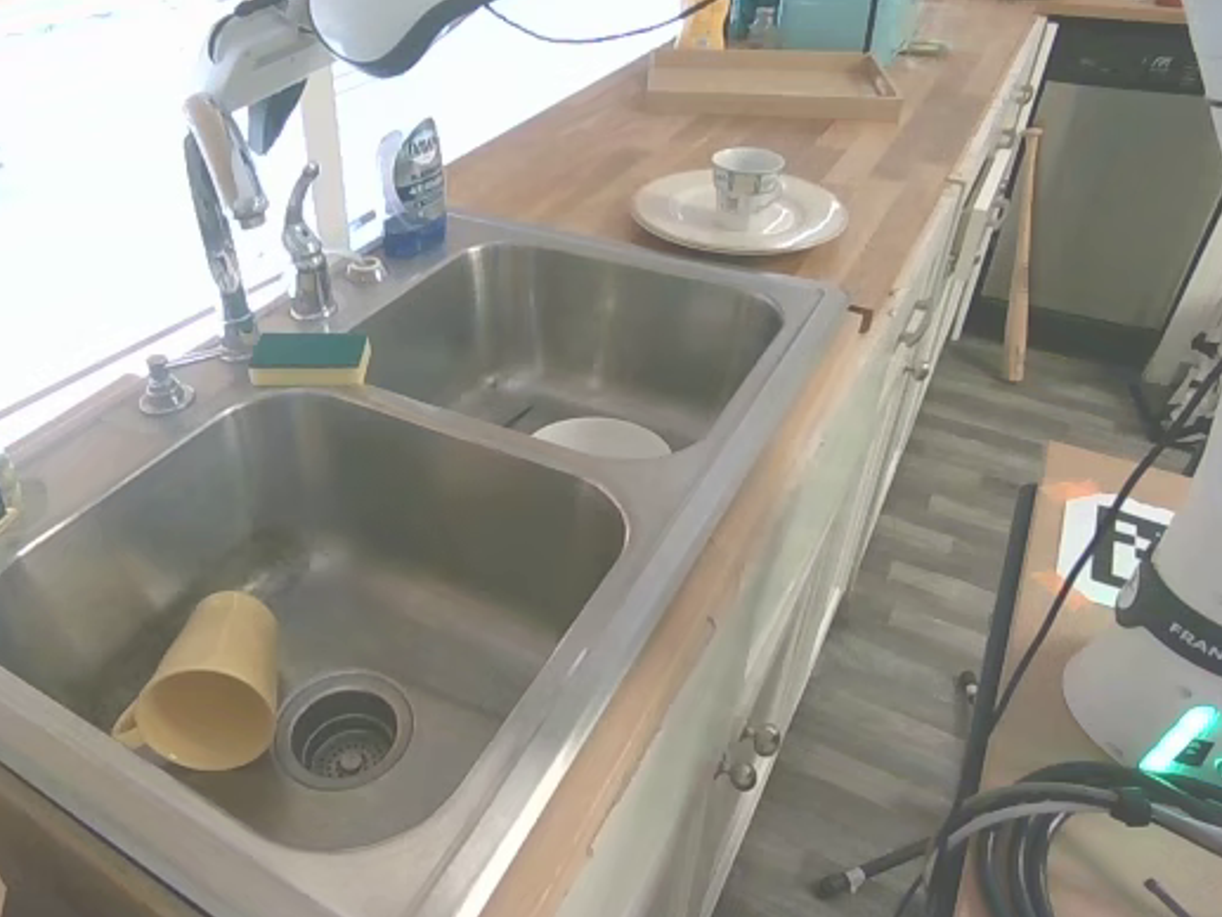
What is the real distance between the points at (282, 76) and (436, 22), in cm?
23.3
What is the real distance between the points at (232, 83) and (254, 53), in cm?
2.9
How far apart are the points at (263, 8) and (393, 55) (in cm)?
15.9
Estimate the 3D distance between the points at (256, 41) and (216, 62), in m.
0.036
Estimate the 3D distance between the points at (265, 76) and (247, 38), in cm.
5.6
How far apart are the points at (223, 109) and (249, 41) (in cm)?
6.5
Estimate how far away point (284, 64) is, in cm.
77.1
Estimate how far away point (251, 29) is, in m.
0.710
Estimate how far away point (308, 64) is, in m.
0.803
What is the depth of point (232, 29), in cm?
70.1
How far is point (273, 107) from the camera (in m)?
0.825
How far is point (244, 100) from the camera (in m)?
0.761
